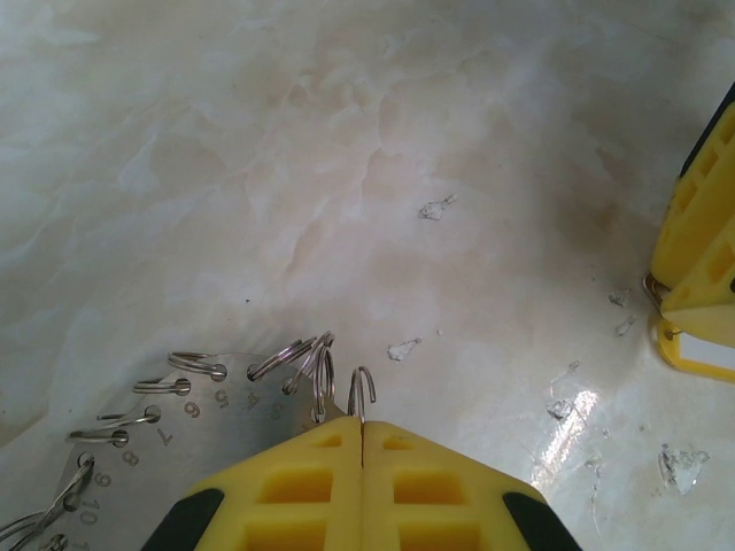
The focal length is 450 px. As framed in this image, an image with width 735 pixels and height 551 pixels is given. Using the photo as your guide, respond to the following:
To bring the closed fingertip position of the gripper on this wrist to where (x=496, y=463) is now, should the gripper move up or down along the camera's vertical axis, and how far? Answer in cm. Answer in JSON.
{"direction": "down", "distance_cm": 2.2}

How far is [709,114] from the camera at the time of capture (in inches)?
7.49

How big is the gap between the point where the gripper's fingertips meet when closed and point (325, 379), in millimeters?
44

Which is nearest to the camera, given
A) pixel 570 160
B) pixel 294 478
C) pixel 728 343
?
pixel 294 478

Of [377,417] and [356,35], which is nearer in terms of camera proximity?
[377,417]

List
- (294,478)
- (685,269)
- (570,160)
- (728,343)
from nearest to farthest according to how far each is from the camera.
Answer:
1. (294,478)
2. (728,343)
3. (685,269)
4. (570,160)

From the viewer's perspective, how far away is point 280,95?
0.169 metres

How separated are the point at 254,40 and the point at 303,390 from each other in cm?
13.6

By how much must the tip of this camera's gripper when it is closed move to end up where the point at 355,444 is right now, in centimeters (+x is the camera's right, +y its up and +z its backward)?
(-0.2, 0.5, 1.4)

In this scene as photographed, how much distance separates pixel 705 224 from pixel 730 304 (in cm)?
4.3

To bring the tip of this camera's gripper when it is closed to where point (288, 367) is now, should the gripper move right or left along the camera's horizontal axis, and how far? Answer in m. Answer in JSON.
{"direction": "left", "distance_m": 0.022}

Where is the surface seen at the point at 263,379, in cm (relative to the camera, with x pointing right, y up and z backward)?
(-2.8, -2.9, -13.3)

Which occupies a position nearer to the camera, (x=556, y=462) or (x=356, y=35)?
(x=556, y=462)

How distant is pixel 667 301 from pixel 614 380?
3.1 cm

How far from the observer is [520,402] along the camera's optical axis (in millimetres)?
144

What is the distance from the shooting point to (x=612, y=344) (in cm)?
15.3

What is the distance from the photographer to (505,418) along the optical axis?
14.1 centimetres

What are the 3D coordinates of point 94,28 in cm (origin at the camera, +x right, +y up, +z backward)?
(-10.1, 9.5, -17.0)

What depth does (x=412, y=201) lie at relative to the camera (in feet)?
0.530

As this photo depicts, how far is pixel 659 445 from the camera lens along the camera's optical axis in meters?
0.144

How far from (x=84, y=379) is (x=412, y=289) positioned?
10.4 centimetres

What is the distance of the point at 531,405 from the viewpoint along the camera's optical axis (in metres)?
0.144

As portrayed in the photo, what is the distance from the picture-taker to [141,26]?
0.172 metres

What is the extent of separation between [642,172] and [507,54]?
0.240 ft

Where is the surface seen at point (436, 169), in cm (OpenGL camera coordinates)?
(2.8, 4.1, -16.7)

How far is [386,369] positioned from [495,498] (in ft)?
0.263

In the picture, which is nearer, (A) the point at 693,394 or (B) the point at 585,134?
(A) the point at 693,394
